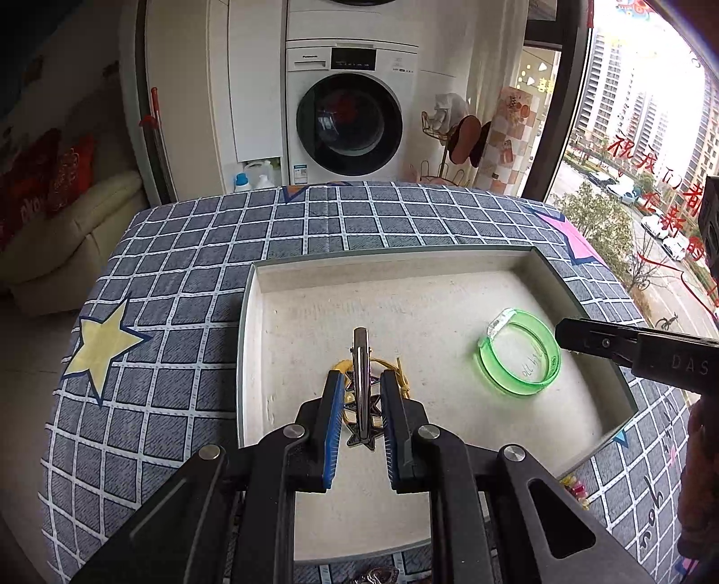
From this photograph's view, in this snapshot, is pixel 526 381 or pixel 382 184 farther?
pixel 382 184

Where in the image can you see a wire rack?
(449, 134)

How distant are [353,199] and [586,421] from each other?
0.370 metres

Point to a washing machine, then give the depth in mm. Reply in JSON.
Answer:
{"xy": [351, 121], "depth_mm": 1004}

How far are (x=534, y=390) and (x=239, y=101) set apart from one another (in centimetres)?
143.1

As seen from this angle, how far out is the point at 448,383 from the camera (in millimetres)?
187

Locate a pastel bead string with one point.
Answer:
(574, 487)

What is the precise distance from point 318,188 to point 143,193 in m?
1.071

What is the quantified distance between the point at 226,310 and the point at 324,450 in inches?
7.51

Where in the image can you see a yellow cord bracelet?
[398, 366]

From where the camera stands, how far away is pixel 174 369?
18.1cm

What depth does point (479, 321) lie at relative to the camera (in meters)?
0.227

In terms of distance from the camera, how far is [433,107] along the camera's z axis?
40.86 inches

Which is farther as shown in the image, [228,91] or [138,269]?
[228,91]

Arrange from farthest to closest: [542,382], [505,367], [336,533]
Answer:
[505,367] > [542,382] > [336,533]

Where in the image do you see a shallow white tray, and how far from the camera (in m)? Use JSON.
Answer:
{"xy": [252, 341], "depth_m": 0.186}

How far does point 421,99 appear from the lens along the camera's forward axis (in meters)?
1.031

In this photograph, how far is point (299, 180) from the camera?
129.0cm

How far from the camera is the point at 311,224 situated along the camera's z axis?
31.4cm

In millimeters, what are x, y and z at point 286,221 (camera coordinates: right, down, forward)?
(-92, -104, 316)

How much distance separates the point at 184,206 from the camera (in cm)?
33.7

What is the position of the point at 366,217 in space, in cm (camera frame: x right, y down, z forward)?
(0.5, -11.0, 32.9)

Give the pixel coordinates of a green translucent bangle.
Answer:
(518, 354)
